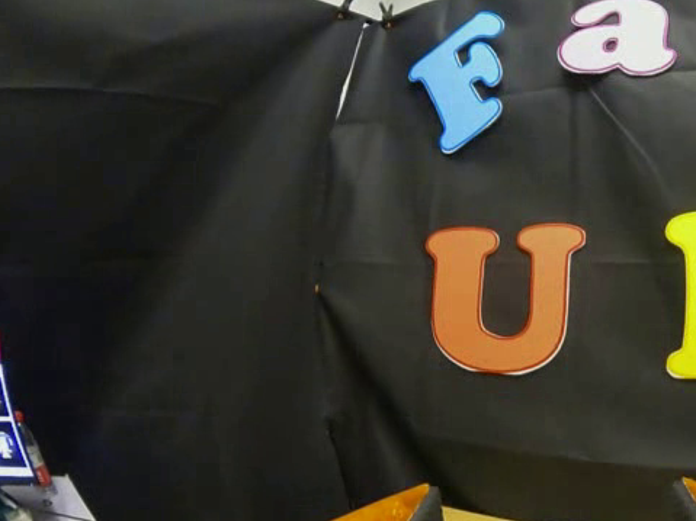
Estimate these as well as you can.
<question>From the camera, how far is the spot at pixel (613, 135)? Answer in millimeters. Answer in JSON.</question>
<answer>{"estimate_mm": 640}</answer>
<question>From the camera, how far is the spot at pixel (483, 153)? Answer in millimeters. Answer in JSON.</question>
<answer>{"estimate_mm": 801}</answer>
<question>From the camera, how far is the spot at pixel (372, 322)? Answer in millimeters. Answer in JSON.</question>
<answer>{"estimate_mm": 894}</answer>
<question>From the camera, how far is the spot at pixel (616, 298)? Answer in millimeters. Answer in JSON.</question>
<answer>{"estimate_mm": 622}</answer>
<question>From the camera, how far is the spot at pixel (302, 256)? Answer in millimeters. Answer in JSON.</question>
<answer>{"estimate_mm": 978}</answer>
